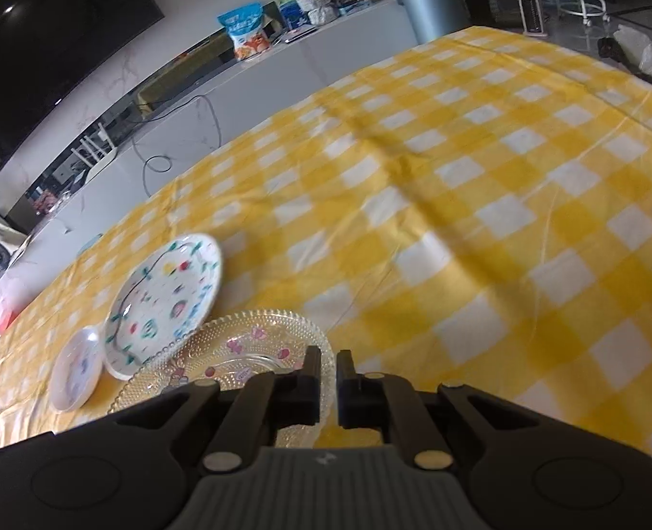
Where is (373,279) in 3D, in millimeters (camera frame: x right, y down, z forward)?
(29, 9, 216)

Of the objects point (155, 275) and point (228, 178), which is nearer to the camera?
point (155, 275)

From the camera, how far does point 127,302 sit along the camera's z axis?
1.007ft

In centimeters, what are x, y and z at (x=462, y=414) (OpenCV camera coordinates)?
(3.0, 3.3, 7.1)

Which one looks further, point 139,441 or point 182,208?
point 182,208

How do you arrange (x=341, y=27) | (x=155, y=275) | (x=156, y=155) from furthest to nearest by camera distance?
(x=156, y=155), (x=341, y=27), (x=155, y=275)

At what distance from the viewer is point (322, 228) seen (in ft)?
0.87

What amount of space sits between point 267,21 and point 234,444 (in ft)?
5.51

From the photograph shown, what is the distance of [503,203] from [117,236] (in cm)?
47.1

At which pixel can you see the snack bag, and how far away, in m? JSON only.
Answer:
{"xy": [248, 37], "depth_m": 1.290}

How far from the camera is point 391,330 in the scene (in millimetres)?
189

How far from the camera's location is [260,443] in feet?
0.22

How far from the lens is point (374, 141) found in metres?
0.31

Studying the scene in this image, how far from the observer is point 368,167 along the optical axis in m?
0.29

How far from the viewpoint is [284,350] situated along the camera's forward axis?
0.17m

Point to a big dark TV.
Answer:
(37, 35)

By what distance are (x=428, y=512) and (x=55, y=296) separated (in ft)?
1.94

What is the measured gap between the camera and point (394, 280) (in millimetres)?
208

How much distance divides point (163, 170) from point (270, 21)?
0.81 meters
